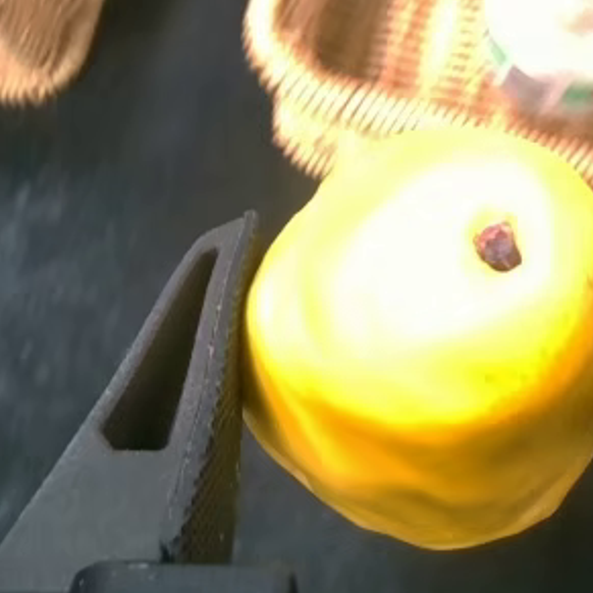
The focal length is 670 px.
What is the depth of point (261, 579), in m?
0.07
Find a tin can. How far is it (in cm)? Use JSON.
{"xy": [579, 35], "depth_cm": 21.8}
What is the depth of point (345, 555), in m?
0.23
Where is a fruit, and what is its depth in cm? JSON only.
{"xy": [439, 312], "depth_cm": 9.5}
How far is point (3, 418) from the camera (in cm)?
23.4
